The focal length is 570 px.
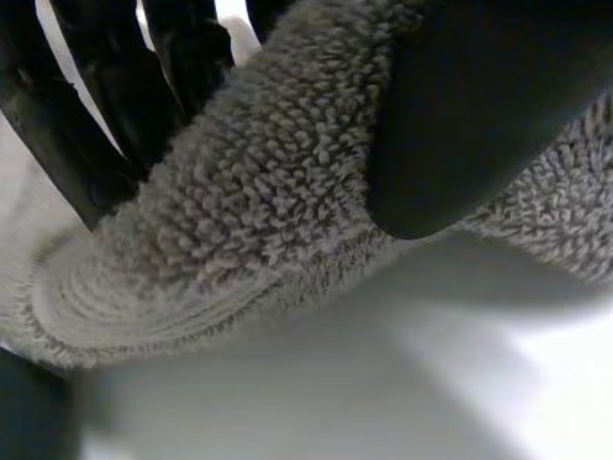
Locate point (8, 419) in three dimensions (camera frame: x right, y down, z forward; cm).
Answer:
(-8.0, 5.1, 14.5)

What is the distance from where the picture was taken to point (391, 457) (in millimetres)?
138

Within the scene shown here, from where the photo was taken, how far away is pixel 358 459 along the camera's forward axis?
0.139 metres

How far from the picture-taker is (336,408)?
0.150 m

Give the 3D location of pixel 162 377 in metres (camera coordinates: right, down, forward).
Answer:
(-0.042, 0.043, 0.163)

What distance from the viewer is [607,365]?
141 millimetres

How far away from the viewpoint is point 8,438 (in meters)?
0.144

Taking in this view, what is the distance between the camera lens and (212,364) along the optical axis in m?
0.162

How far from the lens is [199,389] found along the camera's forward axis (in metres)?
0.159

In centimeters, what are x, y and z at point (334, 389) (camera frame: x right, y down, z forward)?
(0.7, 4.3, 15.3)

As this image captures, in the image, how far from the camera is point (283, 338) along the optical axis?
0.163m

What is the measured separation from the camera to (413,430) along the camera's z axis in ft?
0.462
